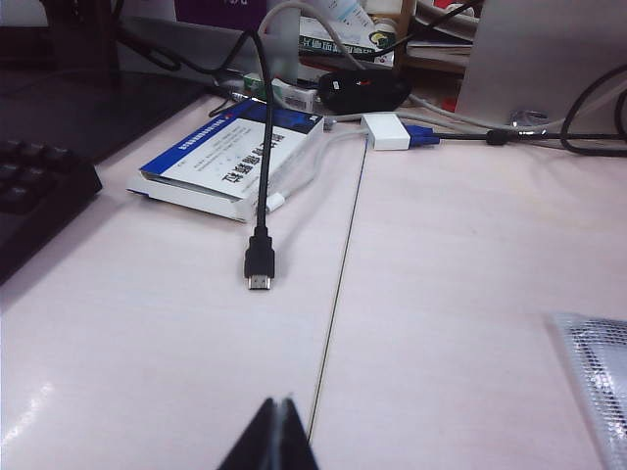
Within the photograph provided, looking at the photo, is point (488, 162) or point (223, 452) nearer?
point (223, 452)

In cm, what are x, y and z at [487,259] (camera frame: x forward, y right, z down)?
(33.6, 12.5, 1.8)

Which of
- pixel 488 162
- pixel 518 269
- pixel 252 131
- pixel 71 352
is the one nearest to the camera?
pixel 71 352

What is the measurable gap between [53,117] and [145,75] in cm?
14.4

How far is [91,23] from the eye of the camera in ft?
1.531

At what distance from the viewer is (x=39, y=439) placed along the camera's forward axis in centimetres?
20.3

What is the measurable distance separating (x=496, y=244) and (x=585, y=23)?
284 millimetres

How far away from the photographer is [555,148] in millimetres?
508

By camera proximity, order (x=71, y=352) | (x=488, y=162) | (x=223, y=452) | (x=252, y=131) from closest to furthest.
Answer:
(x=223, y=452) < (x=71, y=352) < (x=252, y=131) < (x=488, y=162)

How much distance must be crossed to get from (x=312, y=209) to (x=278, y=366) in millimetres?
157

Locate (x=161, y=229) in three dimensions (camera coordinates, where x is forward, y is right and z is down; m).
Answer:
(0.330, -0.119, -0.005)

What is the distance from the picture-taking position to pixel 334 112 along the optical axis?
520 millimetres

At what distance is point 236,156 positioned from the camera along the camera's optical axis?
38.4cm

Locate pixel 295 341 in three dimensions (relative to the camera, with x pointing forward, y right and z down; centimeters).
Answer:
(25.9, -1.5, 6.1)

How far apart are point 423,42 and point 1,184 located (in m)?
0.474

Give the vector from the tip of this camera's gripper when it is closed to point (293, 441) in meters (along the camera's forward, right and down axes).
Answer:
(-0.013, 0.004, 0.000)

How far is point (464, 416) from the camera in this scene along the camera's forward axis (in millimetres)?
230

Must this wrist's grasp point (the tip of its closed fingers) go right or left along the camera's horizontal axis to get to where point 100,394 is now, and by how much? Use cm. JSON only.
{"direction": "left", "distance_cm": 10.1}

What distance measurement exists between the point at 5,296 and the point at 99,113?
0.246m

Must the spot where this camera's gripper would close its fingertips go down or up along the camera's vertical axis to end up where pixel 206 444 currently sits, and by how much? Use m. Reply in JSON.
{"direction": "down", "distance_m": 0.059}

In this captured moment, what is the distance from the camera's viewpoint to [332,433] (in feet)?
0.712

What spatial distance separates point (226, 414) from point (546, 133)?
463 millimetres

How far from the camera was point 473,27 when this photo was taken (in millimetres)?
534

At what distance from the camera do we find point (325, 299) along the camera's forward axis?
288mm

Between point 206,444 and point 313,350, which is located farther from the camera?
point 313,350

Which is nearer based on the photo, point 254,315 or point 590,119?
point 254,315

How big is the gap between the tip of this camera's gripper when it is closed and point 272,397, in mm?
143
